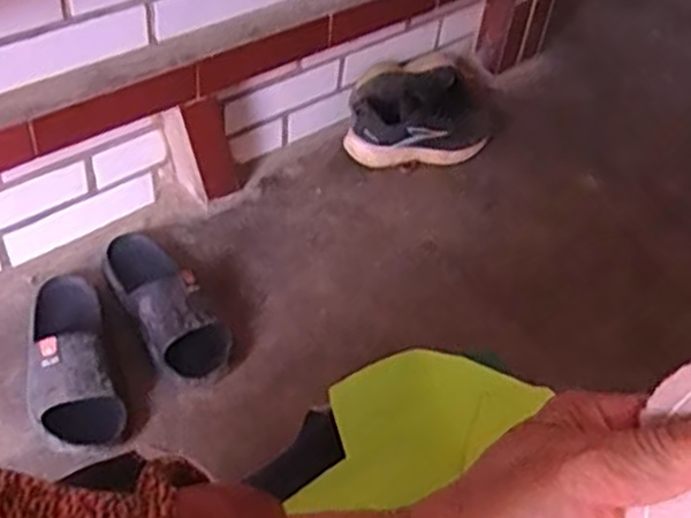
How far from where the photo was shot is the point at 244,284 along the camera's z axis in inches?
44.31

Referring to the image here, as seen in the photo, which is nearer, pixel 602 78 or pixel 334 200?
pixel 334 200

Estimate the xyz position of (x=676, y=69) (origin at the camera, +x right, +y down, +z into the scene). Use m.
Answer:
(0.654, -0.375, 1.650)

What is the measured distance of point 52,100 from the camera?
3.132 feet

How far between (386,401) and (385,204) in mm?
938

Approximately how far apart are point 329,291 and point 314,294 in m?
0.02

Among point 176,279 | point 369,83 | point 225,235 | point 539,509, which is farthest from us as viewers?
point 369,83

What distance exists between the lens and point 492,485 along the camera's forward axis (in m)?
0.25

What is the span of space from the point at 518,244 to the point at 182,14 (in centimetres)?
60.1

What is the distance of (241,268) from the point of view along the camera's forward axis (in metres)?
1.15

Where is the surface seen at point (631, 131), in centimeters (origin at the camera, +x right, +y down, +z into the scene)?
(51.0, -22.7, 148.6)

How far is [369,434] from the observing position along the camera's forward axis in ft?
1.19

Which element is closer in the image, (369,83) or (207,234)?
(207,234)

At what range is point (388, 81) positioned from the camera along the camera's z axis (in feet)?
4.34

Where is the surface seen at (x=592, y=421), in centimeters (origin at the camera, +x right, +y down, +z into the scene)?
(7.8, 5.2, 26.3)

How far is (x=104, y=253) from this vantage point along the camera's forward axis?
1.12 metres

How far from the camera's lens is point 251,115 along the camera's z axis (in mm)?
1266

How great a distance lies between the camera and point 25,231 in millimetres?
1081

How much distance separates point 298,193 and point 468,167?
299 millimetres

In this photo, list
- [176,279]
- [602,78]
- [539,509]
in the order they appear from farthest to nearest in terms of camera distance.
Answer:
[602,78] → [176,279] → [539,509]

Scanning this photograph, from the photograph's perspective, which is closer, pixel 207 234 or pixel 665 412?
pixel 665 412

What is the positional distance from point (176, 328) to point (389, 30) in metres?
0.65

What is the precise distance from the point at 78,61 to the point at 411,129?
54.5 cm
